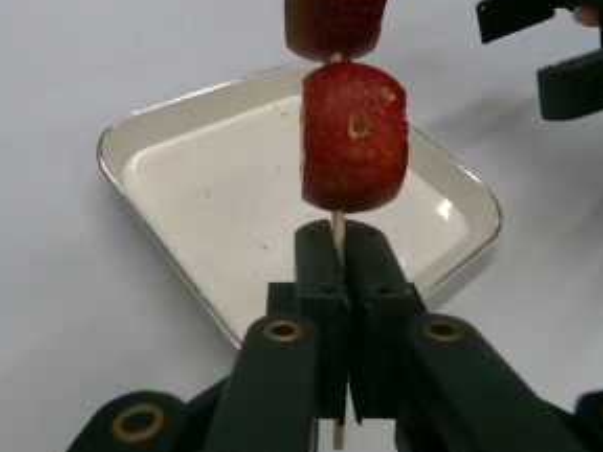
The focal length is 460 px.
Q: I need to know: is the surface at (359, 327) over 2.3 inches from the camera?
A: Yes.
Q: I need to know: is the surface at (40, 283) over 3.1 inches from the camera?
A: Yes.
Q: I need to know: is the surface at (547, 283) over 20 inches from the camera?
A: No.
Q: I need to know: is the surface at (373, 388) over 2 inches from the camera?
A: Yes.
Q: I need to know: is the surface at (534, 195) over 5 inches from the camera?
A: Yes.
